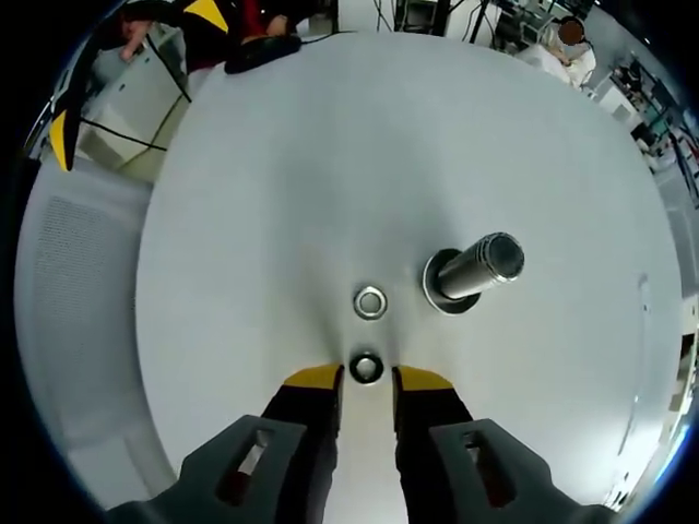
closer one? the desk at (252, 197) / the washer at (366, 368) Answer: The washer is closest.
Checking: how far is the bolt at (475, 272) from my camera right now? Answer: The camera is 0.078 m from the bolt at (475, 272).
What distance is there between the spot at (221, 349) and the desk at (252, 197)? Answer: Estimated: 0.108 m.
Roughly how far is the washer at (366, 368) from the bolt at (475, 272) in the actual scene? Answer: Roughly 0.081 m in a straight line.
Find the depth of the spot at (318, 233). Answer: 0.141 m, roughly.
